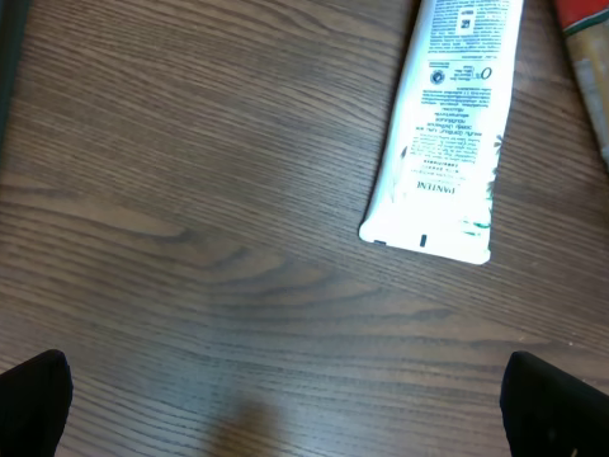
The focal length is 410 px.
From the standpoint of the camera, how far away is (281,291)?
272mm

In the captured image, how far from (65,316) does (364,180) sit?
0.22m

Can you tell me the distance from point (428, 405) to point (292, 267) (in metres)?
0.13

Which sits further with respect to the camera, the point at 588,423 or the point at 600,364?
the point at 600,364

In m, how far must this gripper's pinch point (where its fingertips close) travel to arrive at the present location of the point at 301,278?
0.18

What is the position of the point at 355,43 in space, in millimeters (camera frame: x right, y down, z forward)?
(32, -117, 263)

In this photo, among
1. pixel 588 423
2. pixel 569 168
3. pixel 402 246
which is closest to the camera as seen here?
pixel 588 423

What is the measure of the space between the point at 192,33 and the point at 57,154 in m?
0.12

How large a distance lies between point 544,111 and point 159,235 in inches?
10.28

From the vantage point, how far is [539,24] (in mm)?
266

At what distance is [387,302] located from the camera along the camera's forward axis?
0.901ft

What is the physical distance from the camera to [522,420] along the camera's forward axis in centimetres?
8.5

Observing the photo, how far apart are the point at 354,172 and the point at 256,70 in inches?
3.55

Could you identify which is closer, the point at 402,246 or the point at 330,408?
the point at 402,246

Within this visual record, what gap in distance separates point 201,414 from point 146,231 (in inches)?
5.10

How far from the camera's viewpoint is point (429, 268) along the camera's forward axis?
0.899 ft

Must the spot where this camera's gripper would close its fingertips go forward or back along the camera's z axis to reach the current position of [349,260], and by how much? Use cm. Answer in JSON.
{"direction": "forward", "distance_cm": 17.7}

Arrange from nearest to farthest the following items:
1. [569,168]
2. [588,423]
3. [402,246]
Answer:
[588,423]
[402,246]
[569,168]

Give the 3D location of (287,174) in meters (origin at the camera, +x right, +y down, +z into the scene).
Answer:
(-0.011, -0.035, 0.267)

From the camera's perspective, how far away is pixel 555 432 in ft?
0.25

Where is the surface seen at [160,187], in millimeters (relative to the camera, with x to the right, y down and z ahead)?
(-95, -27, 265)

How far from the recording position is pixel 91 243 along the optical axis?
266mm

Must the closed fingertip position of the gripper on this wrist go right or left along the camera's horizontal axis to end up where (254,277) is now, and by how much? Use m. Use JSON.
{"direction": "left", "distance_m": 0.027}

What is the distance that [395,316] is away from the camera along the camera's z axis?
0.28 m

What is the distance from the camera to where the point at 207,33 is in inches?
10.22

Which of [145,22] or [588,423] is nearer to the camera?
[588,423]

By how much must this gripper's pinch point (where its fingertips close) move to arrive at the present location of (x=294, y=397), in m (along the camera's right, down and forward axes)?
(0.000, 0.080, 0.182)
